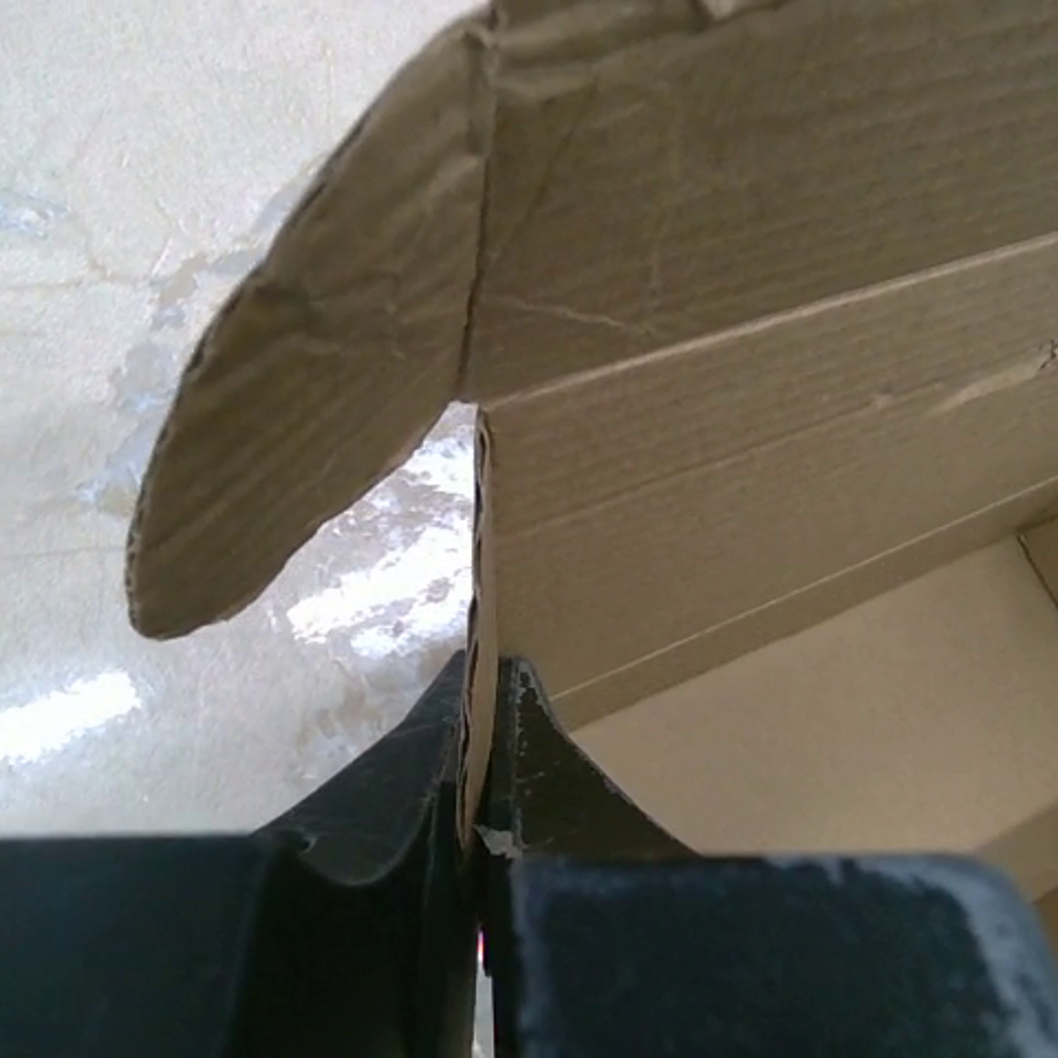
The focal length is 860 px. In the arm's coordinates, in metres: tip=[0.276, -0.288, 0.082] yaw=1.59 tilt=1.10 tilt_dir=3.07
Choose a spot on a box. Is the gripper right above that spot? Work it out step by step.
Box: pixel (821, 303)
Going straight down, the gripper lands at: (456, 701)
Offset right in the picture ≈ 0.028 m
Offset up in the picture ≈ 0.037 m
Picture right, in the arm's axes = (cos(yaw), sin(yaw)) = (cos(1.59), sin(1.59)) = (-0.019, 1.000)
Picture up, in the arm's axes = (-sin(yaw), cos(yaw)) = (-1.000, -0.019)
Move = offset right · picture right + offset up · picture up = 0.028 · (-0.019, 1.000) + 0.037 · (-1.000, -0.019) = (-0.038, 0.027) m
Goal = tip + move = (0.276, -0.288) + (-0.038, 0.027) = (0.238, -0.261) m
Distance to move = √((-0.038)² + 0.027²) = 0.047 m
Lined up (within 0.02 m)? 0.047 ≥ 0.02, so no
